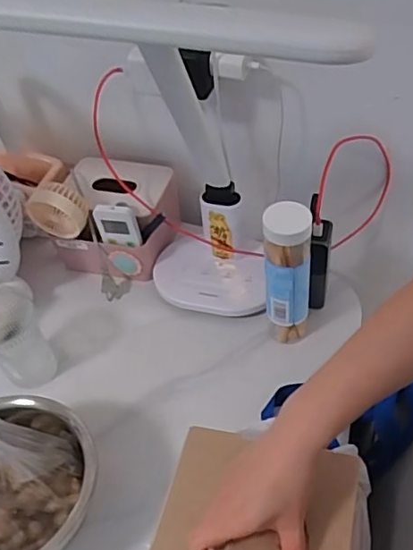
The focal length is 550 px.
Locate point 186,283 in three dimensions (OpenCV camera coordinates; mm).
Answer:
(-26, 16, 823)

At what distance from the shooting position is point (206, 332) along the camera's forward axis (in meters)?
0.79

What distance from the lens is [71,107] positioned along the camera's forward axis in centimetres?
91.5

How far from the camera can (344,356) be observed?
0.41 meters

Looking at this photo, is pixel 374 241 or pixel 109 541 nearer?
pixel 109 541

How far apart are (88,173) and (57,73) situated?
0.14m

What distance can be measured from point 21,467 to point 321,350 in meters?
0.40

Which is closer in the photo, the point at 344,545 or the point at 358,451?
the point at 344,545

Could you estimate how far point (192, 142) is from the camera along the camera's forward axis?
675mm

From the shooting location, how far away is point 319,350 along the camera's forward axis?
74.2cm

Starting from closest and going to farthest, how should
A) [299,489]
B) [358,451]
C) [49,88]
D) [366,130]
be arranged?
[299,489]
[358,451]
[366,130]
[49,88]

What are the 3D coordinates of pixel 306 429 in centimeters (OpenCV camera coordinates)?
(7.8, 12.1, 41.0)

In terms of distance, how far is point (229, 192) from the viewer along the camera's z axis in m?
0.77

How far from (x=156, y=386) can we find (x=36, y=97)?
0.49 metres

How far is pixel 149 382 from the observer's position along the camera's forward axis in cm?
74.7

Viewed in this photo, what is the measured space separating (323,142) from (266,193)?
0.12 metres

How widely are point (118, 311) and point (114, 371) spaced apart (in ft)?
0.36

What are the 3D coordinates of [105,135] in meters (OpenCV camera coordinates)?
(-0.147, -0.209, 0.894)

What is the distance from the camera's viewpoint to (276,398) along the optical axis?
682 mm

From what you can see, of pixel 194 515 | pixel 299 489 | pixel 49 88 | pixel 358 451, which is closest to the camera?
pixel 299 489

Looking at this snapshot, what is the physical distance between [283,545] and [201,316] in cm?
41.1

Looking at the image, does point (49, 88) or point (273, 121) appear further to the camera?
point (49, 88)

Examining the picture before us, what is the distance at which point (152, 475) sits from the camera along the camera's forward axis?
0.65 m
